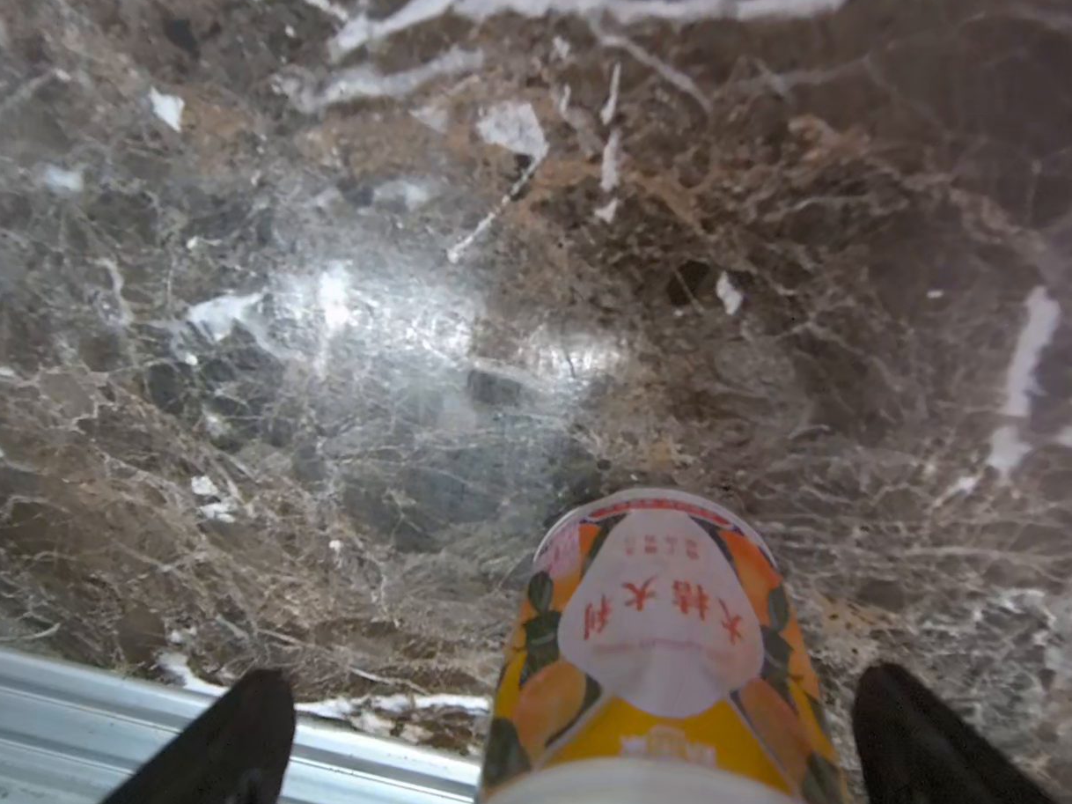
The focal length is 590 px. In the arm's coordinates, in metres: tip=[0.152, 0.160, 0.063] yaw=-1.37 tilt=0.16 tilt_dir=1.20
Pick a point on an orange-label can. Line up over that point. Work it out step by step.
Orange-label can: at (657, 649)
Spot straight below the gripper: (569, 703)
Error right in the image ≈ 0.014 m
Error up in the image ≈ 0.004 m
Image right, in the arm's axes = (cos(yaw), sin(yaw)) = (cos(-1.37), sin(-1.37)) = (0.199, -0.980)
Image up, in the arm's axes = (-sin(yaw), cos(yaw)) = (0.980, 0.199)
Move = error right × image right + error up × image up = 0.014 × (0.199, -0.980) + 0.004 × (0.980, 0.199) = (0.007, -0.013) m
Target = tip + move = (0.152, 0.160) + (0.007, -0.013) = (0.159, 0.147) m
Distance to move = √(0.007² + (-0.013)²) = 0.015 m
Lined up to begin with (within 0.02 m)? 0.015 < 0.02, so yes
